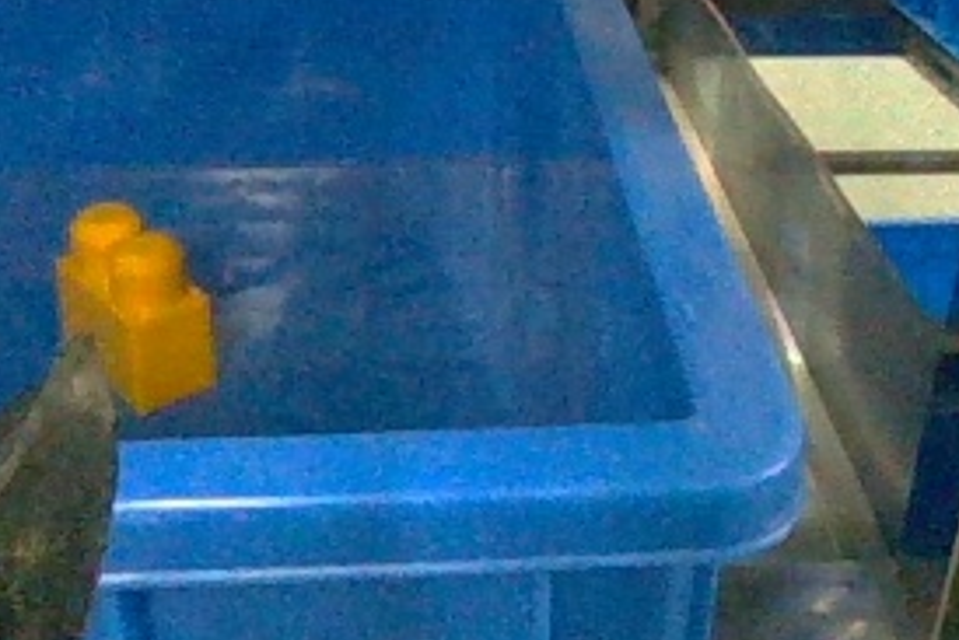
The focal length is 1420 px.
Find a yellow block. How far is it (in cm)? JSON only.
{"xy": [134, 306], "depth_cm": 49.5}
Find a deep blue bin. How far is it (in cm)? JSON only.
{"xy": [463, 484], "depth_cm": 20.7}
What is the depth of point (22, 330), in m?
0.558
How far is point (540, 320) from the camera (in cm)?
46.9
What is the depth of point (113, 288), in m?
0.499
